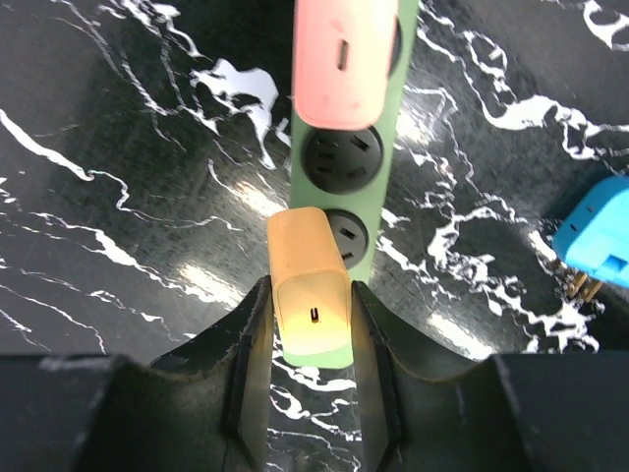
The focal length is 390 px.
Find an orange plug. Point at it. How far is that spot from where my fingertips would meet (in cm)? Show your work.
Where the fingertips would meet: pixel (313, 290), depth ≈ 14.9 cm
Orange plug: pixel (313, 295), depth ≈ 13.7 cm
Ahead = object depth - fingertip depth = 13.7 - 14.9 = -1.2 cm
Right of the fingertips ≈ 0.0 cm
Down from the fingertips ≈ 0.0 cm
Straight-line distance = √(ahead² + right² + down²) = √((-1.2)² + 0.0² + 0.0²) = 1.2 cm
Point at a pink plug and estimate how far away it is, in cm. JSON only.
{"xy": [343, 59], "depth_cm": 11.1}
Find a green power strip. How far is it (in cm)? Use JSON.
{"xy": [378, 187], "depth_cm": 18.0}
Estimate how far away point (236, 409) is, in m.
0.079
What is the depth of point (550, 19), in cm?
17.0
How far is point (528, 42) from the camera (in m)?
0.175
